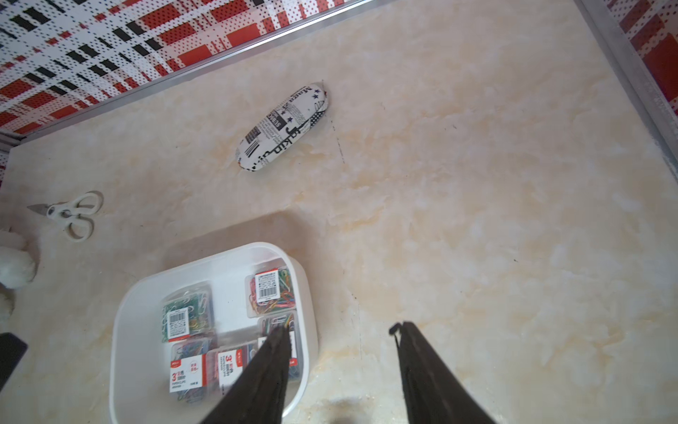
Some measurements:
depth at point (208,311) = 32.5 cm
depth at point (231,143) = 40.8 cm
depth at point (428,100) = 34.5 cm
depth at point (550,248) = 26.7 cm
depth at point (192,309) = 32.4 cm
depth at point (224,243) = 36.3 cm
